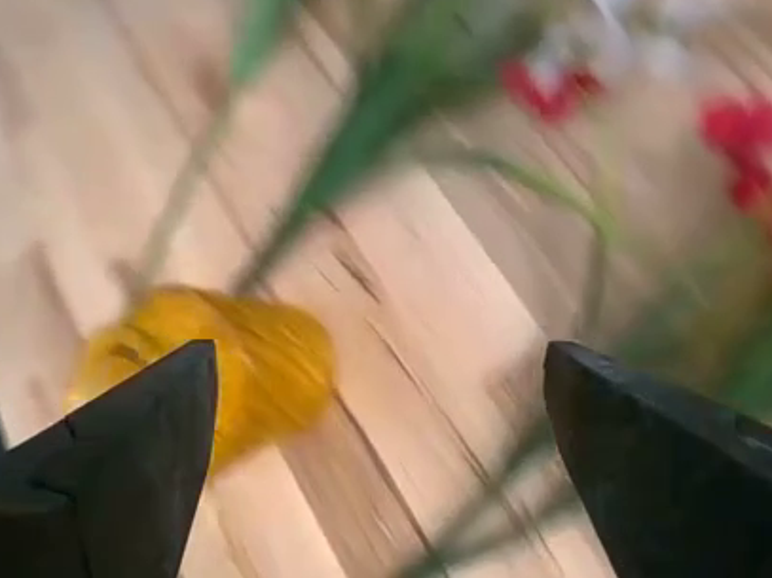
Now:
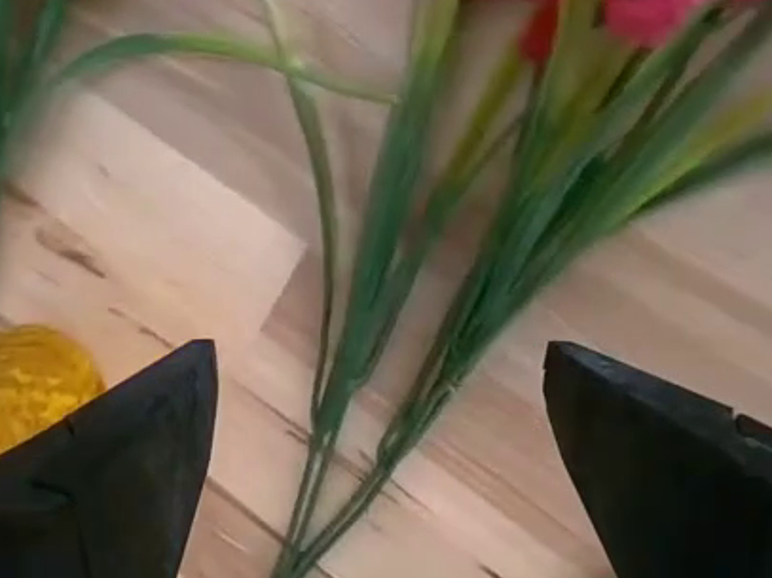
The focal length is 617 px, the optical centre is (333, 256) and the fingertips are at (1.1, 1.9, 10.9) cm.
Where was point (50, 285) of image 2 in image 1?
[327, 287]
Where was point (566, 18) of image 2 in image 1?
out of view
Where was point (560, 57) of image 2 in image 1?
out of view
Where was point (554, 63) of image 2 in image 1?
out of view
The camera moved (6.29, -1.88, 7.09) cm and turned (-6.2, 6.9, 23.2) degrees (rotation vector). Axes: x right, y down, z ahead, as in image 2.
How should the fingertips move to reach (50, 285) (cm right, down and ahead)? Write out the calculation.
Same point in image 1: (327, 287)
Lens distortion: small
Corrected for the turn = (327, 287) rotated by (6.2, -6.9, -23.2) degrees = (254, 237)
Parallax in x = 254 − 50 = 204 px
Pixels from centre = 254 − 333 = -79 px
Depth = (focal length × move right − pixels from centre × move ahead) ÷ parallax = (617 × 6.29 − (-79) × 7.09) ÷ 204 = (3880.93 − (-560.11)) ÷ 204 = 4441.04 ÷ 204 = 21.8 cm
Right of the camera = (x − centre x) × depth ÷ focal length = (50 − 333) × 21.8 ÷ 617 = -10.0 cm
Down from the camera = (y − centre y) × depth ÷ focal length = (285 − 256) × 21.8 ÷ 617 = 1.0 cm
Offset = (right, down, depth) − fingertips = (-10.0, 1.0, 21.8) − (1.1, 1.9, 10.9) = (-11.1, -0.9, 10.9) cm
Between the fingers? no
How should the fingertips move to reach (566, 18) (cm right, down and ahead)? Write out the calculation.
Same point in image 1: out of view, so can't triangulate
Estimated depth ≈ 12.8 cm
Right of the camera = (x − centre x) × depth ÷ focal length = (566 − 333) × 12.8 ÷ 617 = 4.8 cm
Down from the camera = (y − centre y) × depth ÷ focal length = (18 − 256) × 12.8 ÷ 617 = -4.9 cm
Offset = (right, down, depth) − fingertips = (4.8, -4.9, 12.8) − (1.1, 1.9, 10.9) = (3.7, -6.8, 1.9) cm
Between the fingers? no
